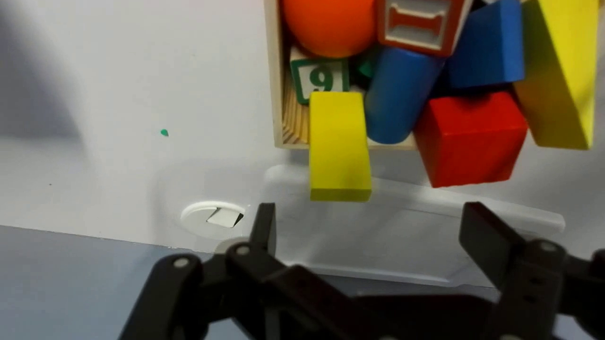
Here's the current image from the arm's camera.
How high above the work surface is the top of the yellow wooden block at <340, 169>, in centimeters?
Approx. 9.6 cm.
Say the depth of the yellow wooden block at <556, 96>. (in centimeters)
Approx. 13.8 cm.
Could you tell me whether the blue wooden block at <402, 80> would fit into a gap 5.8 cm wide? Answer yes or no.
Yes.
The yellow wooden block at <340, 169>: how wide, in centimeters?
Approx. 2.9 cm.
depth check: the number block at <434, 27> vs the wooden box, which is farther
The wooden box.
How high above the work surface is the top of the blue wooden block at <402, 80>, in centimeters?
Approx. 6.8 cm.
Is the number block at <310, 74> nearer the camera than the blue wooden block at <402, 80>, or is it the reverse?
The blue wooden block.
